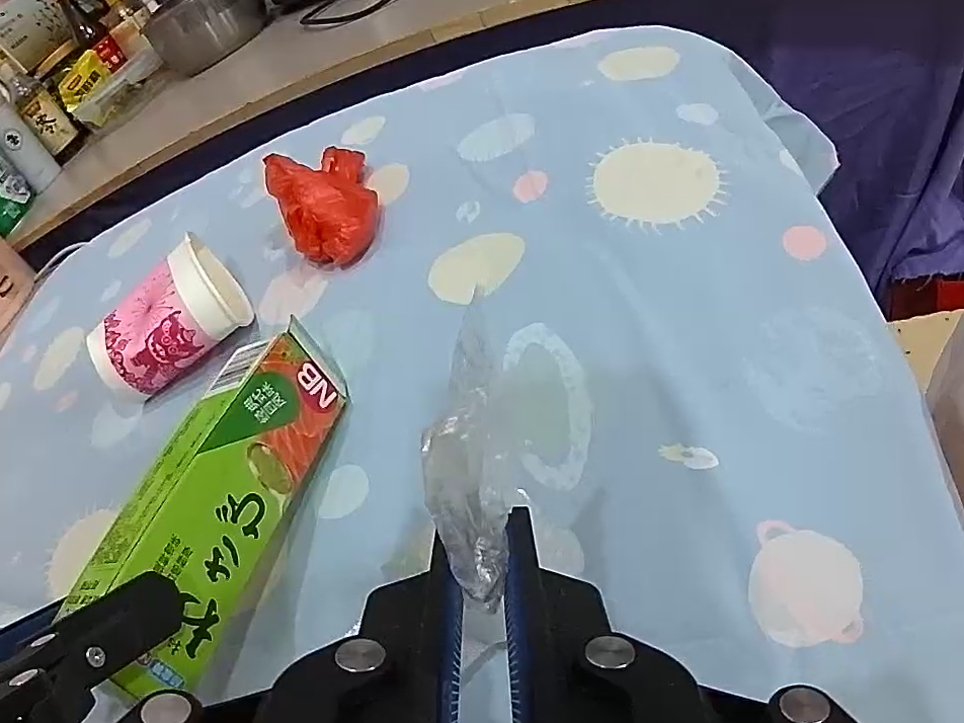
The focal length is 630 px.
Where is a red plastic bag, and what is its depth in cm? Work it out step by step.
Pixel: (330, 216)
Edges: (281, 213), (378, 201)
Size in pixels = √((378 - 281)² + (213 - 201)²) = 98 px
True size ≈ 5.2 cm
Depth = focal length · true size / size in pixels = 630 · 5.2 / 98 = 33.4 cm
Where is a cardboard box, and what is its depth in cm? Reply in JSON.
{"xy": [202, 521], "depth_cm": 17.9}
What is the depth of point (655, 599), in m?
0.169
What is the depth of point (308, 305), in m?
0.314
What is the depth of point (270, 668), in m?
0.194
